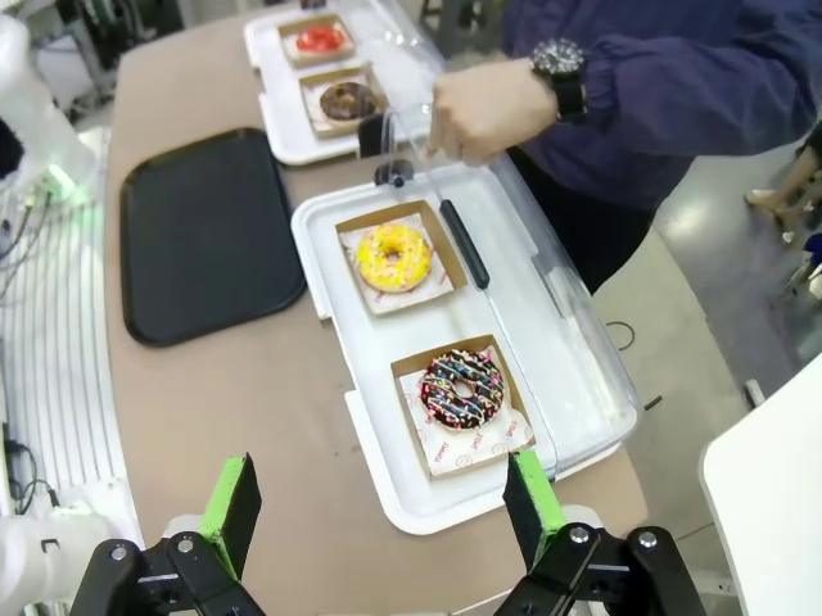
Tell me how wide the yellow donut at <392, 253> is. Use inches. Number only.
3.6
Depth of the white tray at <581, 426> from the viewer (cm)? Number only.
52.7
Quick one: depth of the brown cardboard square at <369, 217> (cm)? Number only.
60.5
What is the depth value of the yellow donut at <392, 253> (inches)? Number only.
23.2
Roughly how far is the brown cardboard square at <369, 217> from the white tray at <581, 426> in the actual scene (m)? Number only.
0.381
